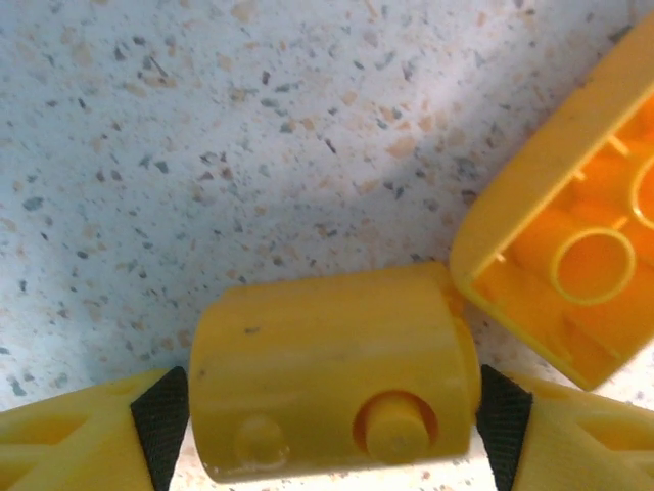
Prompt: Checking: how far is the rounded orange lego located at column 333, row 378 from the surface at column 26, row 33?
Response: About 8.3 cm.

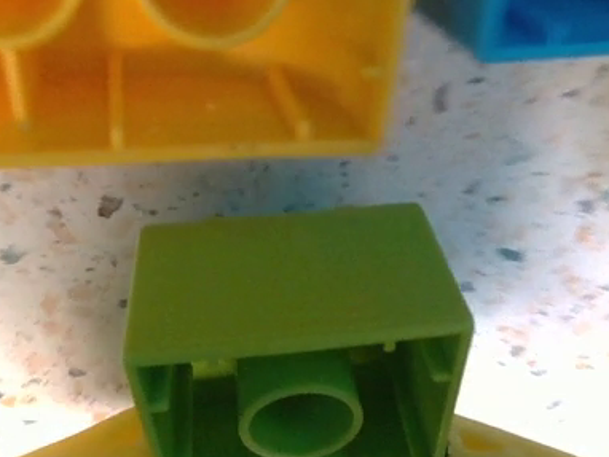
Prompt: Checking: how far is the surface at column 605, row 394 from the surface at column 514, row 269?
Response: About 5.1 cm.

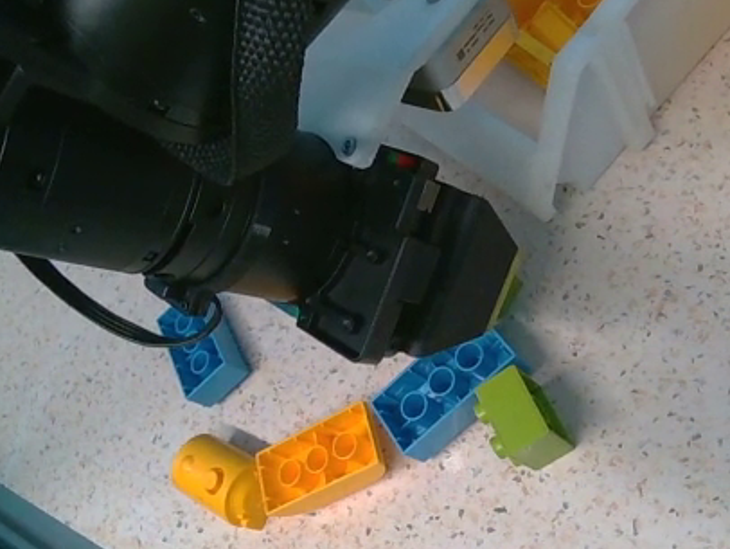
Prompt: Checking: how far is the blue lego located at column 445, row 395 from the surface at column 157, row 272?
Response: About 14.3 cm.

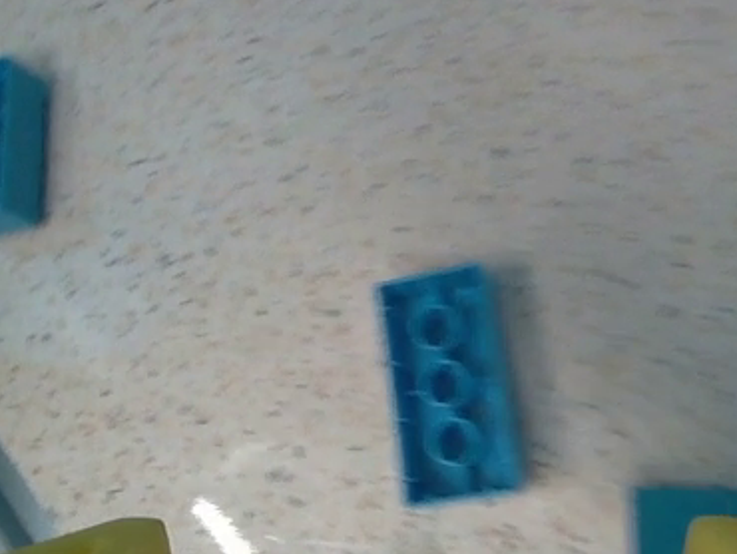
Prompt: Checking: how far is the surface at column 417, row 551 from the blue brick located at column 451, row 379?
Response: About 5.2 cm.

